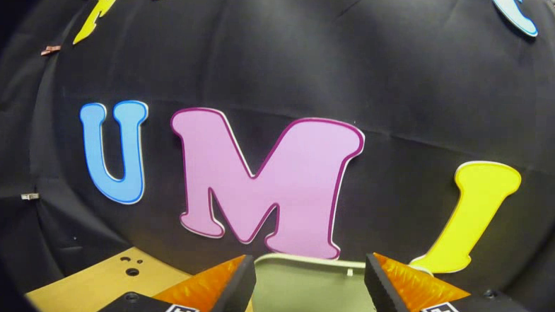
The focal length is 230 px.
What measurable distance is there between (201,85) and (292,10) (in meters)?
0.216

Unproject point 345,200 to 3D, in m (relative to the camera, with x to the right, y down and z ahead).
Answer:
(0.108, 0.081, 0.346)

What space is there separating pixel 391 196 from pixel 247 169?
0.243m

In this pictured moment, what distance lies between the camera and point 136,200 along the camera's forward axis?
50.4 centimetres

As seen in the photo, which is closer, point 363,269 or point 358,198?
point 363,269

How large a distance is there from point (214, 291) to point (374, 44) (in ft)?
1.221

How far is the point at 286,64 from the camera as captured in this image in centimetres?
32.7

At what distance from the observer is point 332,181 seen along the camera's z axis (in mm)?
343

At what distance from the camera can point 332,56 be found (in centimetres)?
30.4

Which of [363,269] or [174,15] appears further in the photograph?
[174,15]

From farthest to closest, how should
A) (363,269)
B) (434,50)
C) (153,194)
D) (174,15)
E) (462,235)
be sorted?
(153,194) → (174,15) → (462,235) → (434,50) → (363,269)

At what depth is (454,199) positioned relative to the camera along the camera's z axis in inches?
11.16

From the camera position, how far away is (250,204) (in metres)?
0.400

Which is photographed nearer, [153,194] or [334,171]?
[334,171]

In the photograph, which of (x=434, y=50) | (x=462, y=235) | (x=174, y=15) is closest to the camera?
(x=434, y=50)

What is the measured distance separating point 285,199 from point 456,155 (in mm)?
293

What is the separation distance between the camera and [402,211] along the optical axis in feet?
1.051

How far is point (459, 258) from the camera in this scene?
301 millimetres

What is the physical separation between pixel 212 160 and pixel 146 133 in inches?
7.45

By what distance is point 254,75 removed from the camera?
346 millimetres

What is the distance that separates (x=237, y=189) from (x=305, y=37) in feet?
1.025

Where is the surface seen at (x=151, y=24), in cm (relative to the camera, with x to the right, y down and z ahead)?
(-31.2, -34.8, 38.2)

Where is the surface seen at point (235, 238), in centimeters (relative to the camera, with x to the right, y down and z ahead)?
(-9.3, 19.2, 44.2)
